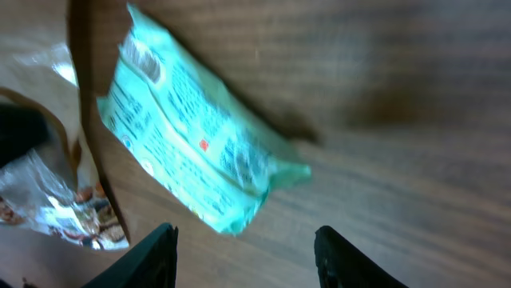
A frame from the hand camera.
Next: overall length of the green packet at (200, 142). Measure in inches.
4.4 inches.

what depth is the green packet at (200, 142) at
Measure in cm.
13.0 centimetres.

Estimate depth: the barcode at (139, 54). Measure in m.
0.135 metres.

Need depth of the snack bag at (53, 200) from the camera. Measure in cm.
19.5 centimetres.

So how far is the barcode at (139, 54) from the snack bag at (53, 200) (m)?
0.142 metres.

